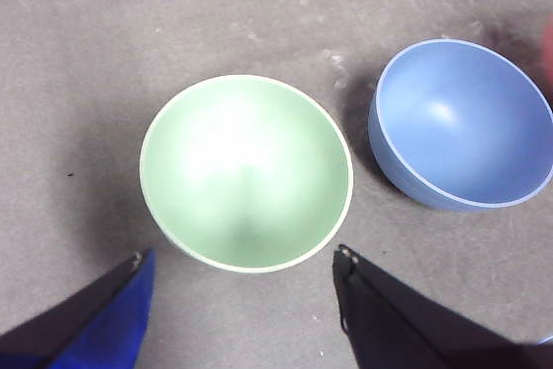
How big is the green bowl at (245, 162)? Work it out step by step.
Actual size ~ 14.6 cm
Edge pixels: (140, 173), (351, 173)
Size in the image = 351 - 140 = 211 px
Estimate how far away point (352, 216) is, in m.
0.39
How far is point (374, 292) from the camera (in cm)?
10.1
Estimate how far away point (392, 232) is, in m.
0.39
